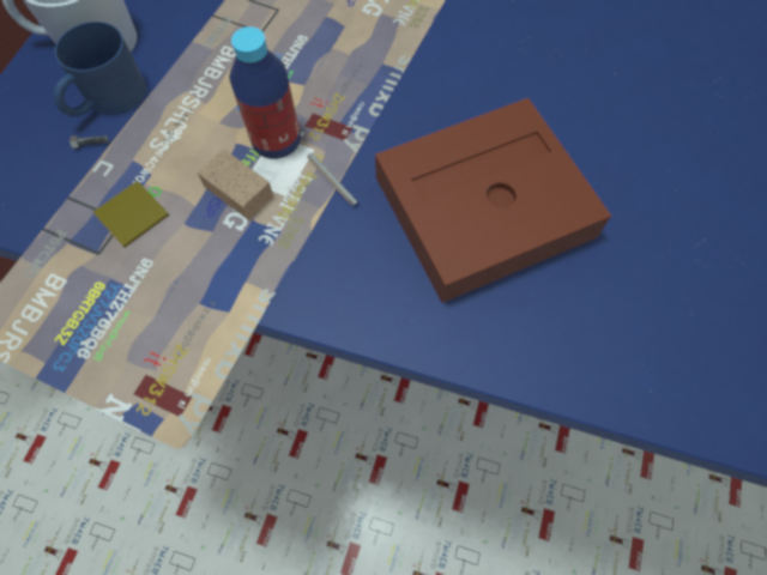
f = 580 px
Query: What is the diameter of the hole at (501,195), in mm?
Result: 30
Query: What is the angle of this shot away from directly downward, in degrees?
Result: 24
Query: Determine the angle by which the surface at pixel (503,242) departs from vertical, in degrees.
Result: 90
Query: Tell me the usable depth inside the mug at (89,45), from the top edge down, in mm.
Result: 66
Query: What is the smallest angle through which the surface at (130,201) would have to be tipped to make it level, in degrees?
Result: 0
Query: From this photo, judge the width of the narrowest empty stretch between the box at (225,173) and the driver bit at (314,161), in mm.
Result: 56
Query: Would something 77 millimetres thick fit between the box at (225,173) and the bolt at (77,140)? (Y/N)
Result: Y
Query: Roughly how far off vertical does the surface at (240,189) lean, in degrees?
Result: 90
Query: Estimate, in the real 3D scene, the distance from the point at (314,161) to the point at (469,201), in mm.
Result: 179
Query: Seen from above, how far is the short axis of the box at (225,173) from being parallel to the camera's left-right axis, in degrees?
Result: 50
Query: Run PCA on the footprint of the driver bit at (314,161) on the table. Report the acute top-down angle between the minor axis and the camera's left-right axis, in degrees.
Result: 38
